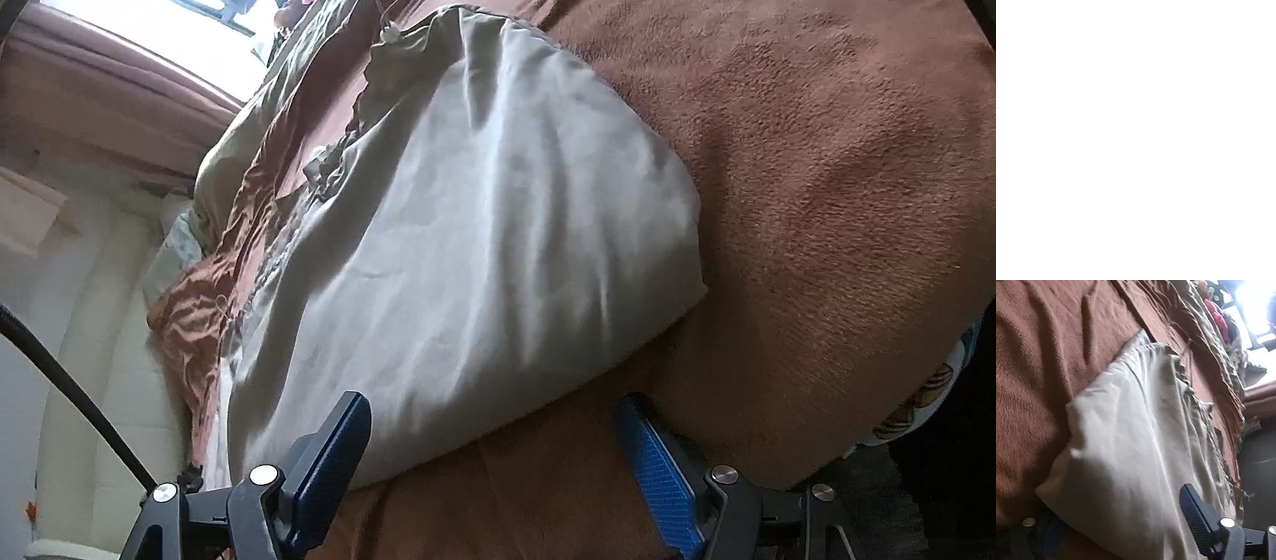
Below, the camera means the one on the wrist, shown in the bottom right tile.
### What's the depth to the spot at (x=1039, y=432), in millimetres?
94 mm, roughly.

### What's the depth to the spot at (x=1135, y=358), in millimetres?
182 mm, roughly.

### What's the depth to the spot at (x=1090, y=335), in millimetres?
162 mm, roughly.

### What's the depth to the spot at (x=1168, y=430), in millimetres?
199 mm, roughly.

